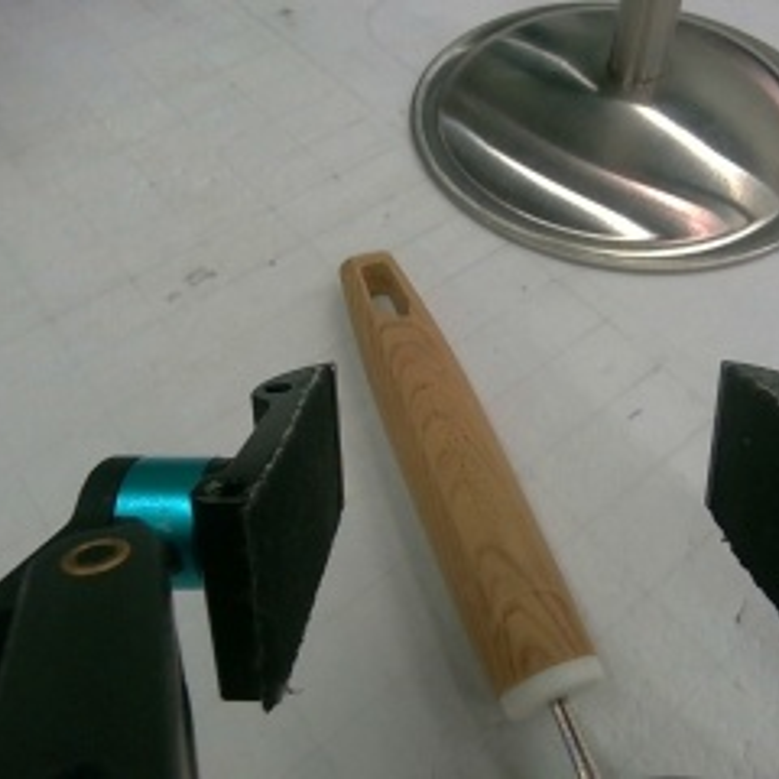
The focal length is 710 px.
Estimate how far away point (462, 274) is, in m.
0.204
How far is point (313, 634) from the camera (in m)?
0.146
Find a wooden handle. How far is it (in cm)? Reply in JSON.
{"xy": [498, 569], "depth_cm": 12.9}
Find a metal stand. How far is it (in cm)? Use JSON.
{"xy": [634, 137], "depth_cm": 22.1}
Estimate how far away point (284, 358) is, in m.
0.187
